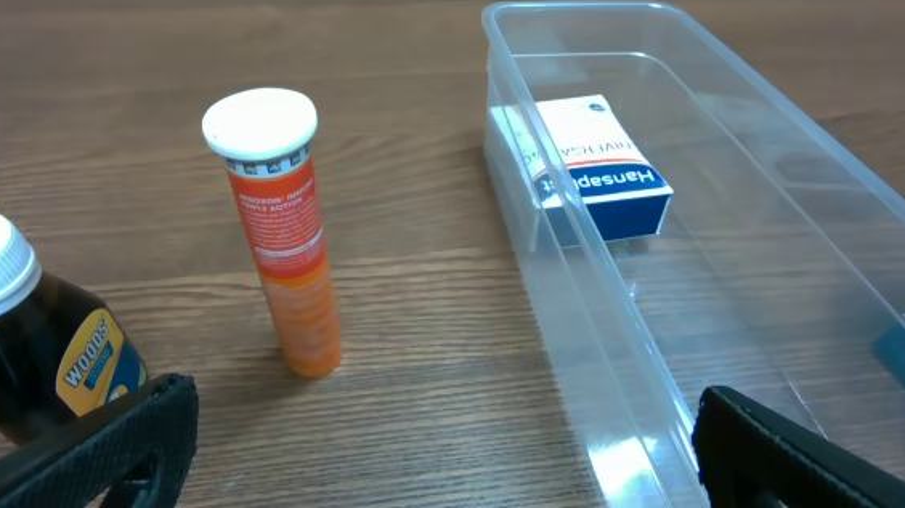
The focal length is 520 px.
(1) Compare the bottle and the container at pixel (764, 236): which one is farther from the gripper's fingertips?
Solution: The container
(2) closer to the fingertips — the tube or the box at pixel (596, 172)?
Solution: The tube
